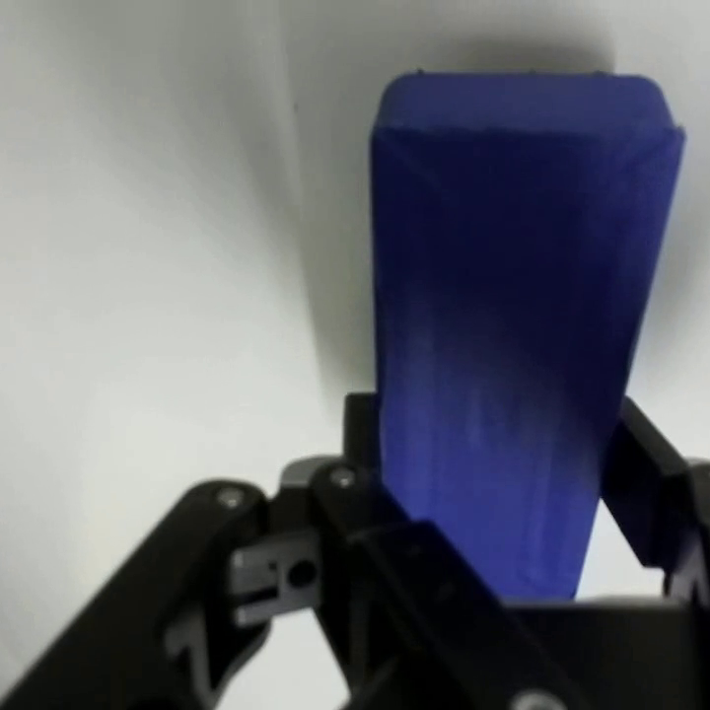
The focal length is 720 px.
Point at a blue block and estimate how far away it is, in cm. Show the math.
Pixel: (516, 326)
Endpoints: (375, 336), (636, 339)
Apparent size = √((636 - 375)² + (339 - 336)²) = 261 px
Physical size ≈ 5.1 cm
Distance = focal length × physical size / apparent size = 720 × 5.1 / 261 = 14.1 cm
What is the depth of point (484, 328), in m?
0.142
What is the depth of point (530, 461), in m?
0.159
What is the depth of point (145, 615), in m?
0.090
